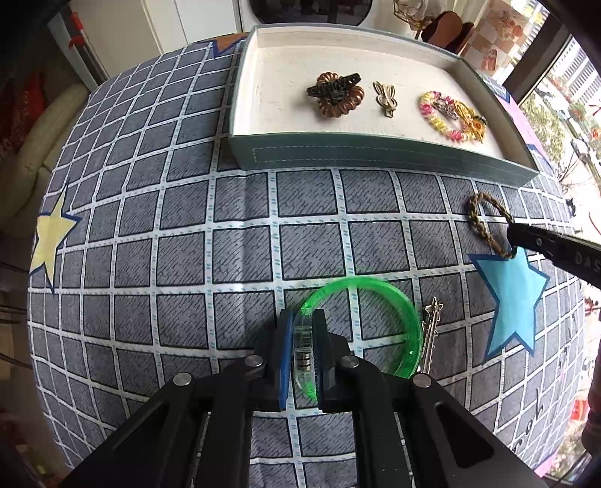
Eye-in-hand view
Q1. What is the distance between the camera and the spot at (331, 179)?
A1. approx. 149 mm

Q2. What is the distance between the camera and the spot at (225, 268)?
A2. approx. 134 mm

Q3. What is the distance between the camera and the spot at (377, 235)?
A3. approx. 143 mm

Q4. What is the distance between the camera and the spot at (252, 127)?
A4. approx. 158 mm

